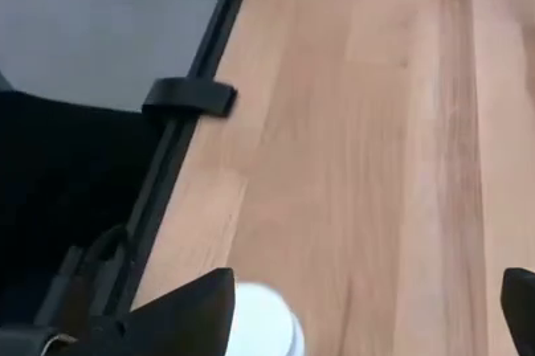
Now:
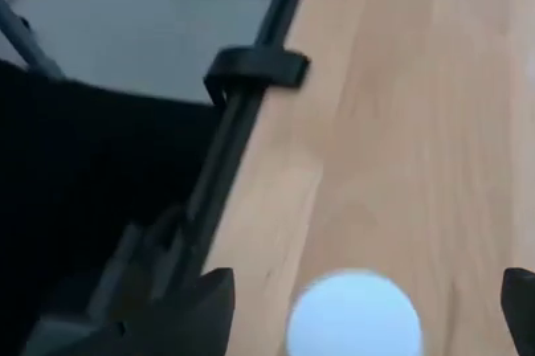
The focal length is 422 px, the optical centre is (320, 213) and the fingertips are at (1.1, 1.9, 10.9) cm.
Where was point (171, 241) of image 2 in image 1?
[113, 255]
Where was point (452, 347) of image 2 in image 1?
[346, 336]
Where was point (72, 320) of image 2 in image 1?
[22, 330]
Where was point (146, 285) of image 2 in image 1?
[88, 296]
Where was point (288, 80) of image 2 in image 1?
[217, 110]
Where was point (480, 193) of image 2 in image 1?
[377, 206]
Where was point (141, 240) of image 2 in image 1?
[82, 257]
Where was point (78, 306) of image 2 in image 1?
[26, 317]
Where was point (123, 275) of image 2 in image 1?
[67, 289]
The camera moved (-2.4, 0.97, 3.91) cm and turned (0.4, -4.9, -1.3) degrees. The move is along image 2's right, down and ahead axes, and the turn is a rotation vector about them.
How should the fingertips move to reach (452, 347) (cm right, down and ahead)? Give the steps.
Match in image 1: (346, 336)
Lens distortion: small
Corrected for the turn = (346, 336) rotated by (-0.4, 4.9, 1.3) degrees = (380, 341)
Parallax in x = 380 − 452 = -72 px
Pixels from centre = 380 − 320 = 60 px
Depth = (focal length × move right − pixels from centre × move ahead) / parallax = (422 × (-2.4) − 60 × 3.91) / (-72) = (-1012.8 − 234.6) / (-72) = -1247.4 / (-72) = 17.3 cm
Right of the camera = (x − centre x) × depth / focal length = (452 − 320) × 17.3 / 422 = 5.4 cm
Down from the camera = (y − centre y) × depth / focal length = (347 − 213) × 17.3 / 422 = 5.5 cm
From the fingertips = (right, down, depth) − fingertips = (5.4, 5.5, 17.3) − (1.1, 1.9, 10.9) = (4.3, 3.6, 6.4) cm
Between the fingers? no
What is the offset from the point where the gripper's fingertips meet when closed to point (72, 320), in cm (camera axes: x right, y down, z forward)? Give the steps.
Match in image 1: (22, 330)
Lens distortion: small
Corrected for the turn = (22, 330) rotated by (-0.4, 4.9, 1.3) degrees = (70, 321)
Parallax in x = 70 − 72 = -2 px, too small to triangulate
Depth by eye ≈ 14.0 cm
Right of the camera = (x − centre x) × depth / focal length = (72 − 320) × 14.0 / 422 = -8.2 cm
Down from the camera = (y − centre y) × depth / focal length = (320 − 213) × 14.0 / 422 = 3.5 cm
From the fingertips = (right, down, depth) − fingertips = (-8.2, 3.5, 14.0) − (1.1, 1.9, 10.9) = (-9.3, 1.6, 3.1) cm
Between the fingers? no
